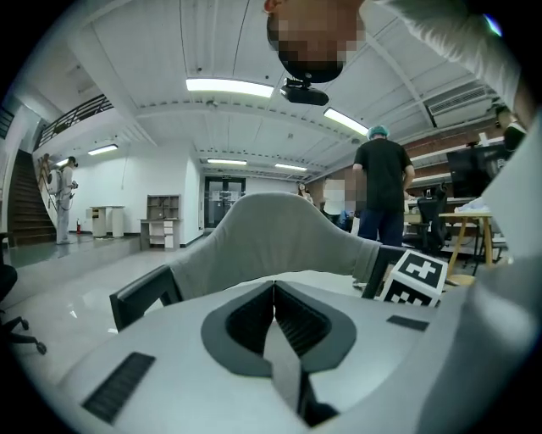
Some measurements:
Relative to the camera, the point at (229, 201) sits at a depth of 4.54m.
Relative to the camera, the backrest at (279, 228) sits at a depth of 0.39m.
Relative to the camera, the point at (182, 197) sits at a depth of 2.71m.
